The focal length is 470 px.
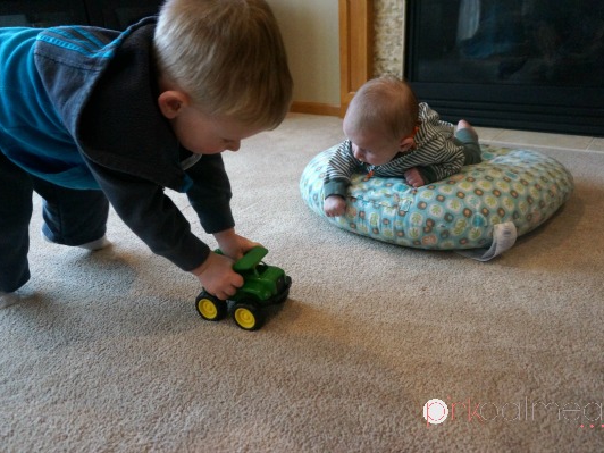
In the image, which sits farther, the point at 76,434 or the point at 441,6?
the point at 441,6

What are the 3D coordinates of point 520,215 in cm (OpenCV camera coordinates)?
(52, -3, 114)

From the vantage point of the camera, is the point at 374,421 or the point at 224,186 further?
the point at 224,186

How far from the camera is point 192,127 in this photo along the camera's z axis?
74 cm

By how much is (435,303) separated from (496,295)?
13cm

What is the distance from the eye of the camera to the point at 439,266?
1.11 meters

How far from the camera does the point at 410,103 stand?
1.17 m

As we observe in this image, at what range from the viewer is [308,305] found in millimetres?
984

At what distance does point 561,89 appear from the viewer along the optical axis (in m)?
2.04

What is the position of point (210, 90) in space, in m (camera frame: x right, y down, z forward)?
(-0.13, -0.19, 0.67)

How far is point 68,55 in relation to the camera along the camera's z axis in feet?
2.34

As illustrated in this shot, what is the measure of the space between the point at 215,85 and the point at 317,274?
0.56 metres

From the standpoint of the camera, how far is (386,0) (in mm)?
2307

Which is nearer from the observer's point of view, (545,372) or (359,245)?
(545,372)

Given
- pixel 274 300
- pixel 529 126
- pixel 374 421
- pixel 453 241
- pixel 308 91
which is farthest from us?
pixel 308 91

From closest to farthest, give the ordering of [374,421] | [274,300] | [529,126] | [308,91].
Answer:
1. [374,421]
2. [274,300]
3. [529,126]
4. [308,91]

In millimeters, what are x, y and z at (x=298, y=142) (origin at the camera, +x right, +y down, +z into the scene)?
(-18, -384, 2168)

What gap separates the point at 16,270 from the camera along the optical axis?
3.28ft

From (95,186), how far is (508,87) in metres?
1.89

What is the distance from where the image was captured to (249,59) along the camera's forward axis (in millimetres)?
649

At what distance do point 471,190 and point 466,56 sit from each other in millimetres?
1317

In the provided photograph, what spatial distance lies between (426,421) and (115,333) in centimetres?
60

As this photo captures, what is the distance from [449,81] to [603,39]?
2.05ft
